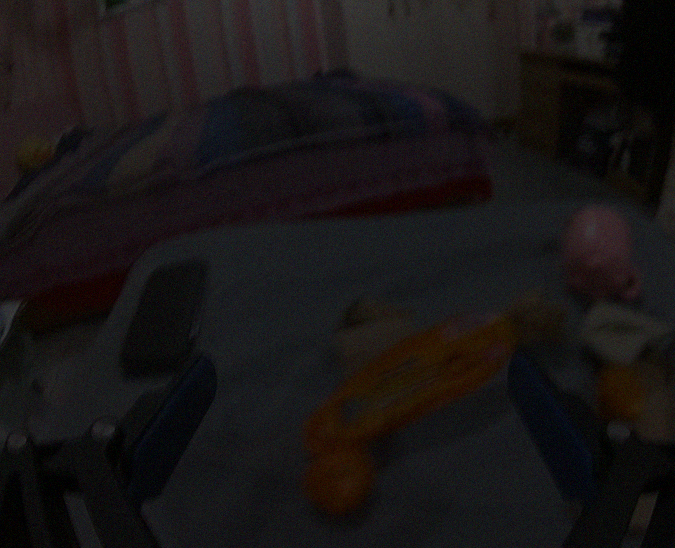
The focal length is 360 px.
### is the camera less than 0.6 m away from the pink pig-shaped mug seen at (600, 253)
Yes.

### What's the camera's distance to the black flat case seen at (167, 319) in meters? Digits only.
0.327

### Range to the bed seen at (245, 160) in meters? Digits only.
1.015

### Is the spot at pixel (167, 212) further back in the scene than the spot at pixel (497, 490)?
Yes.

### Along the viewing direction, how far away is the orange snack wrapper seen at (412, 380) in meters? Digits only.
0.225

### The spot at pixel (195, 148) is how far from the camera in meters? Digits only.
1.022

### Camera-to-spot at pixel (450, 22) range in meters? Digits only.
2.143

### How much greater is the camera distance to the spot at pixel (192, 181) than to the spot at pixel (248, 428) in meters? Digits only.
0.759

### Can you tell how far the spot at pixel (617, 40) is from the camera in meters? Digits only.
1.122

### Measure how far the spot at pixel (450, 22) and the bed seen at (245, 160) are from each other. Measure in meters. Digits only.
2.249

